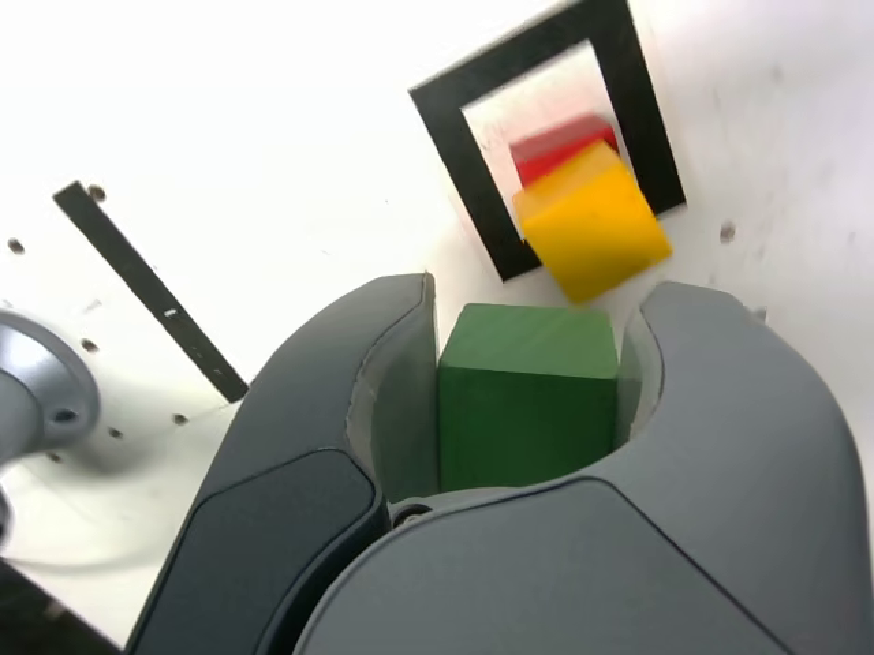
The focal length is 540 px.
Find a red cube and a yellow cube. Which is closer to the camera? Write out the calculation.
Red cube: at (544, 150), depth ≈ 21.6 cm
Yellow cube: at (587, 221), depth ≈ 18.2 cm
Comparison: 18.2 < 21.6
Closer to the camera: yellow cube
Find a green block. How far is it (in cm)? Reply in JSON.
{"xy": [526, 433], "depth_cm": 11.7}
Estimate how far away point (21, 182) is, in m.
0.273
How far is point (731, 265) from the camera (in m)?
0.273
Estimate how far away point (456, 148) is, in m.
0.252
